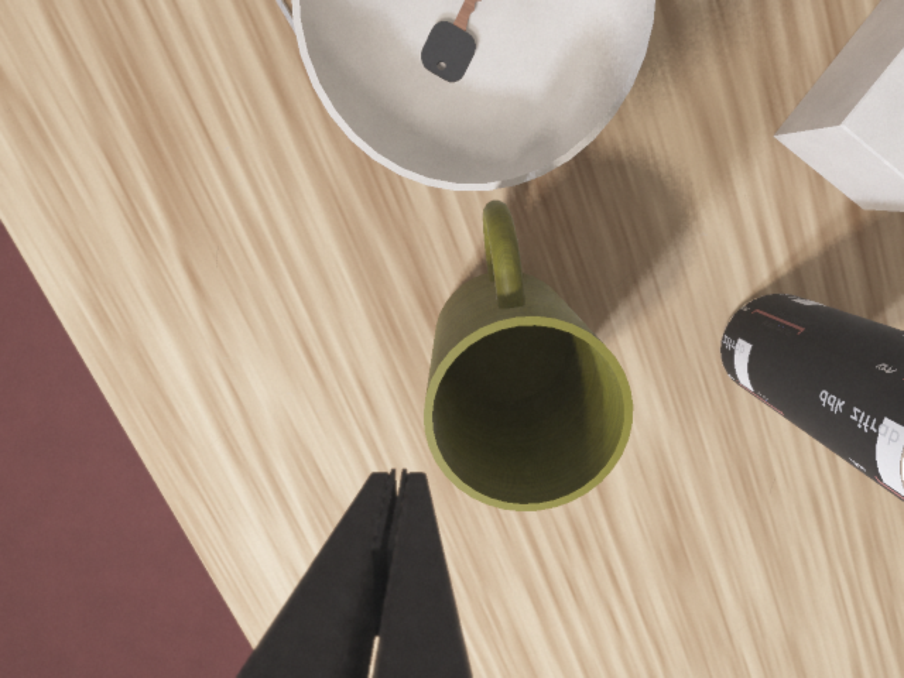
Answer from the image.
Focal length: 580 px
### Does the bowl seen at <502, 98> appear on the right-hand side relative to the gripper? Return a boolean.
true

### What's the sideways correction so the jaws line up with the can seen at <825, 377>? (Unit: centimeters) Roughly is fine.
For the fingers to line up with the can seen at <825, 377>, the hand should shift 15 centimeters right.

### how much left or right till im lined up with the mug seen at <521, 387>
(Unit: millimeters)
The sideways correction needed to align the end effector with the mug seen at <521, 387> is 46 millimeters right.

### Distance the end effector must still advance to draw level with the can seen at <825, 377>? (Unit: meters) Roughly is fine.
The axial distance from the jaws to the can seen at <825, 377> is 0.10 meters.

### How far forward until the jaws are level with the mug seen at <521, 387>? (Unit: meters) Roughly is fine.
The axial distance from the jaws to the mug seen at <521, 387> is 0.18 meters.

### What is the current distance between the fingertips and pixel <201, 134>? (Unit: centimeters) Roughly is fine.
The distance separating pixel <201, 134> from the fingertips is 23 centimeters.

